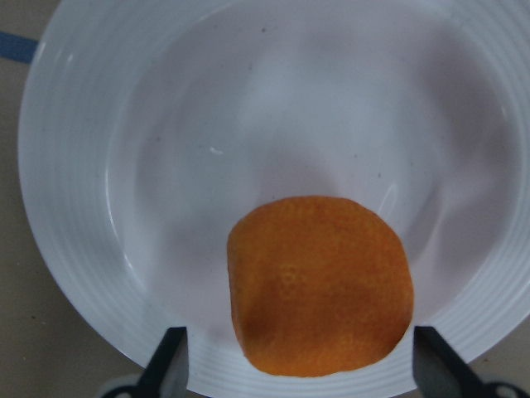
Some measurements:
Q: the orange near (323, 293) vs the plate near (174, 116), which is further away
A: plate
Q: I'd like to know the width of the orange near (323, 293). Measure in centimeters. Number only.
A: 6.5
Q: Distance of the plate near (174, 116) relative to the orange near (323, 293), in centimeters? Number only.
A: 8.9
